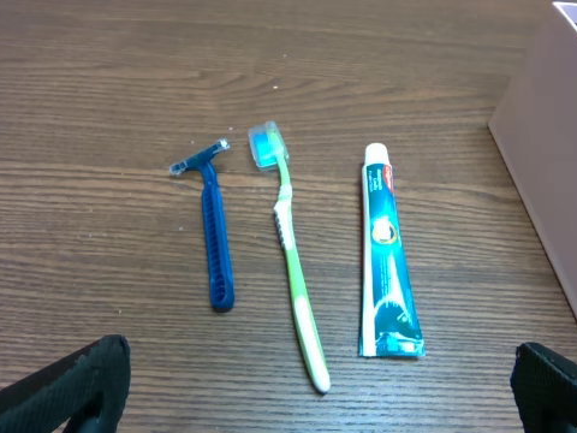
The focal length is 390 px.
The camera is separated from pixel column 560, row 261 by 0.225 m.
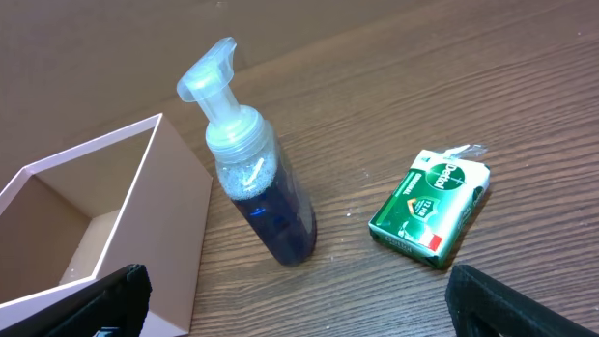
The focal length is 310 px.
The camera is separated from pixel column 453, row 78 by 0.369 m.
